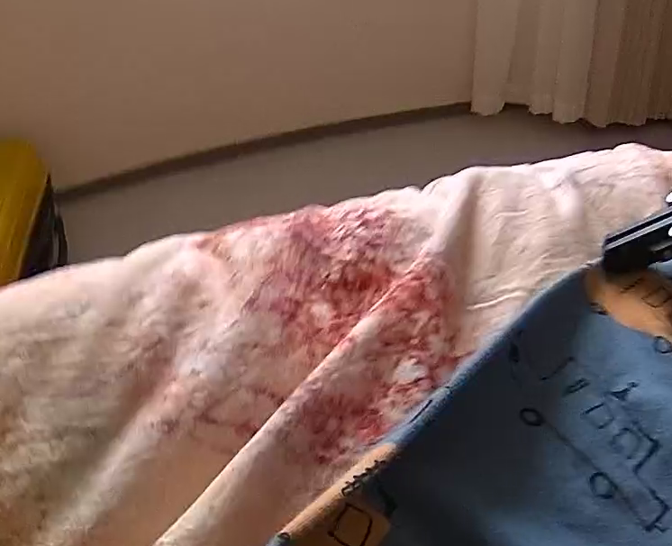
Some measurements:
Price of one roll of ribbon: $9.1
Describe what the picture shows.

A blue cloth with orange patches and dark line drawings lies beside a pale pinkish cloth with a mottled red area, with a black gripper tip at the right edge, a yellow object at the left and a light curtain behind.

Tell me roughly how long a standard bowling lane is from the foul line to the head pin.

A standard bowling lane is about 18.3 metres (60 feet) from the foul line to the head pin.

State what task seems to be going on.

Handling a piece of cloth

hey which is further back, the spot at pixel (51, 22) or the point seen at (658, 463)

the spot at pixel (51, 22)

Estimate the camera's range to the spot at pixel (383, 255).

312 mm

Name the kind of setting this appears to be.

Indoors, in a room

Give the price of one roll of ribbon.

$9.1

